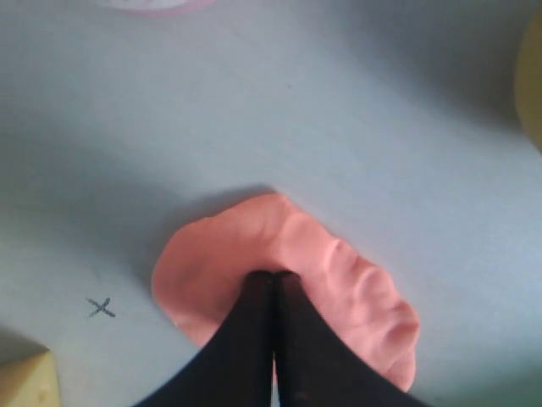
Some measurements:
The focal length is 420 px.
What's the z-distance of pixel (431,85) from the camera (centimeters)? It's 11.6 cm away.
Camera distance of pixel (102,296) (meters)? Approximately 0.136 m.
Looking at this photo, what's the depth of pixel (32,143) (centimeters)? It's 12.1 cm away.
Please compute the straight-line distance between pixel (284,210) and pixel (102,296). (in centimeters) Somewhere around 6.6 cm.
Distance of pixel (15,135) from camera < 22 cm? yes
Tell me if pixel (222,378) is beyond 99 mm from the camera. no
